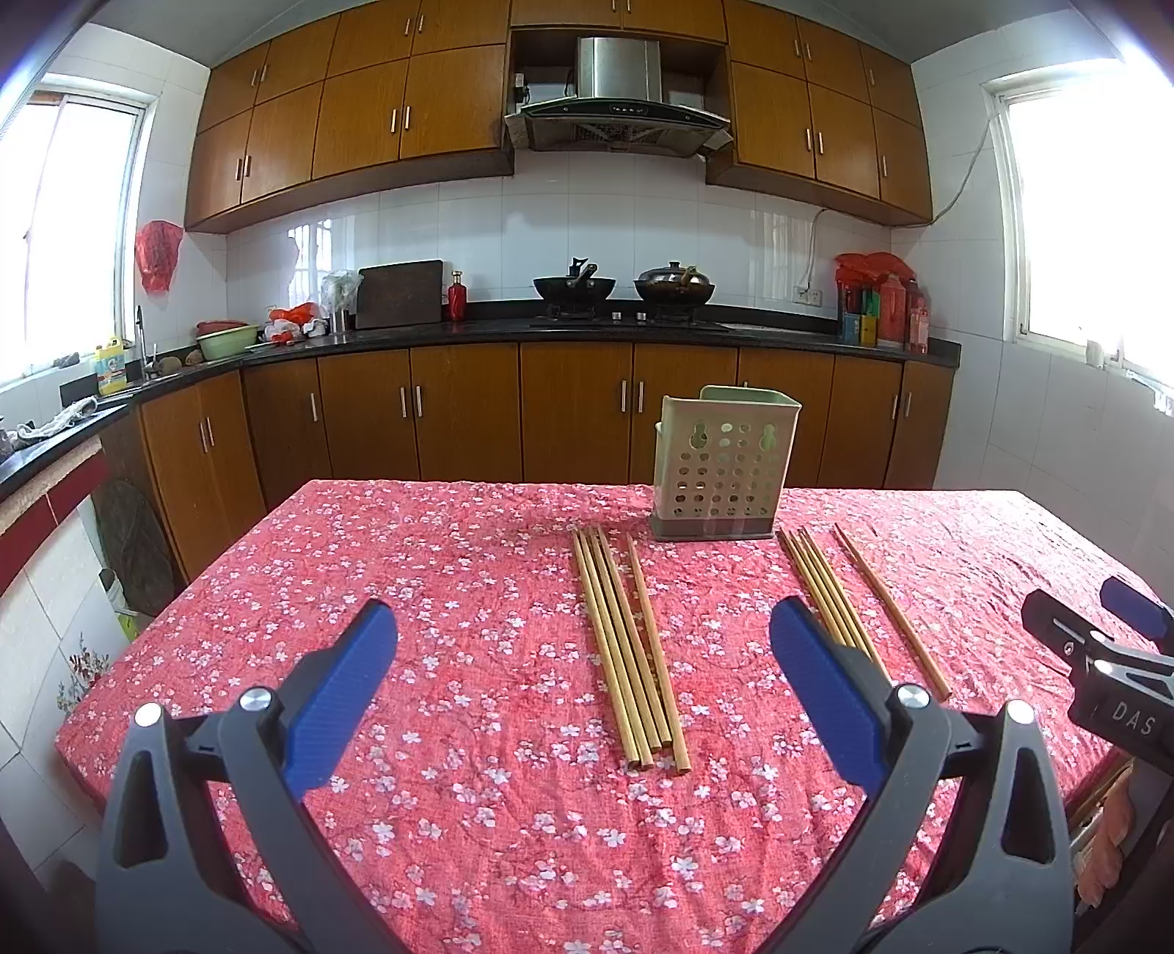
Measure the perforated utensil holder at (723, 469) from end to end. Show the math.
Physical size ≈ 15.8 cm
Opposite edges: (720, 539), (731, 385)
Size in the image = √((731 − 720)² + (539 − 385)²) = 154 px
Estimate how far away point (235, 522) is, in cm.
137.0
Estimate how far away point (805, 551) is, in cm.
41.1
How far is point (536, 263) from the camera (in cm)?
186.1
